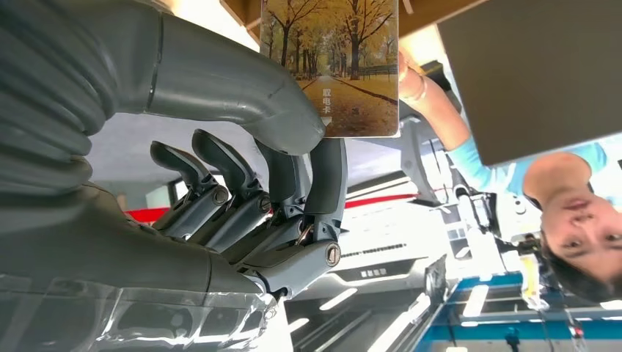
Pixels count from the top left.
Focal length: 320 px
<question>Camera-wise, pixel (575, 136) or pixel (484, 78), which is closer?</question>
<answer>pixel (575, 136)</answer>
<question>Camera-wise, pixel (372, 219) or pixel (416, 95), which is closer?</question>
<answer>pixel (416, 95)</answer>
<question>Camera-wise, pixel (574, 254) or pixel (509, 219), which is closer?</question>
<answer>pixel (574, 254)</answer>
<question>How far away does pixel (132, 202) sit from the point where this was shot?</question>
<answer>Estimated at 378.7 cm.</answer>
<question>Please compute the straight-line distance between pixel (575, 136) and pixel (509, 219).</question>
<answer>approx 197.9 cm</answer>
